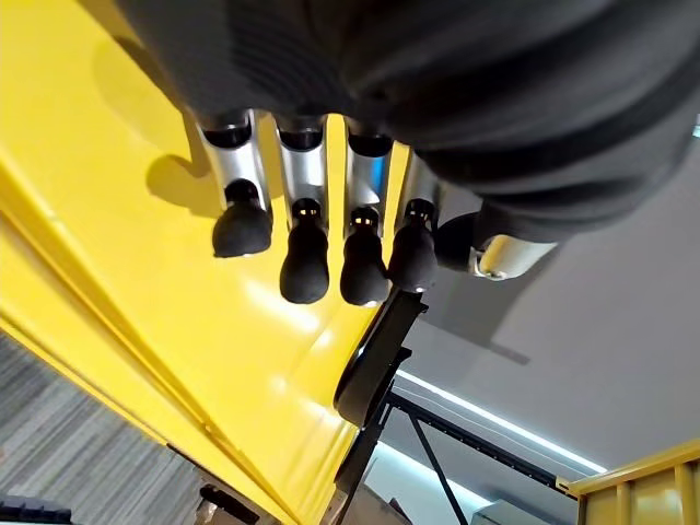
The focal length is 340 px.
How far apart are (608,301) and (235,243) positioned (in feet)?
2.928

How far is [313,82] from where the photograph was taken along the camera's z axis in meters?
0.068

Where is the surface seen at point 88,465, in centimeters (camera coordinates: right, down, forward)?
(-72.9, 49.7, 92.1)

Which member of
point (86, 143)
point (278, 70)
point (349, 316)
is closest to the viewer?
point (278, 70)

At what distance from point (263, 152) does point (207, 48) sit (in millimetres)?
80

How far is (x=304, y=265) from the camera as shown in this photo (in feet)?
0.368

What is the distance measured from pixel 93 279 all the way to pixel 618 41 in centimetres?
13.5

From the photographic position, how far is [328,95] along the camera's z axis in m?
0.071

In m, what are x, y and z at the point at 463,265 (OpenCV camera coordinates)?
(0.036, -0.006, 0.115)

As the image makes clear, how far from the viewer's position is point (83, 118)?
8.9 centimetres

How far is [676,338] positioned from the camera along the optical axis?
74.6 cm

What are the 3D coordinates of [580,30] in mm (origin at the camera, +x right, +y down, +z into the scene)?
(26, -29, 40)

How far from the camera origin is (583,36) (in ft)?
0.132

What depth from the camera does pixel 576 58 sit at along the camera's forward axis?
42mm

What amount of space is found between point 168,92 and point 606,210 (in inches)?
4.80

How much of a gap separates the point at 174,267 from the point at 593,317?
36.32 inches

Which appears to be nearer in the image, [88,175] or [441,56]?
[441,56]

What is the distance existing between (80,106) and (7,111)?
0.053ft

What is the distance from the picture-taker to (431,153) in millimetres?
69

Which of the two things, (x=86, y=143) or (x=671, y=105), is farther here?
(x=86, y=143)

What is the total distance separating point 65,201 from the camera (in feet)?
0.306

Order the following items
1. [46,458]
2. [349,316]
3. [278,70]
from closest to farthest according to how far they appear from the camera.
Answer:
[278,70] < [349,316] < [46,458]

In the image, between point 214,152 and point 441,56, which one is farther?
point 214,152
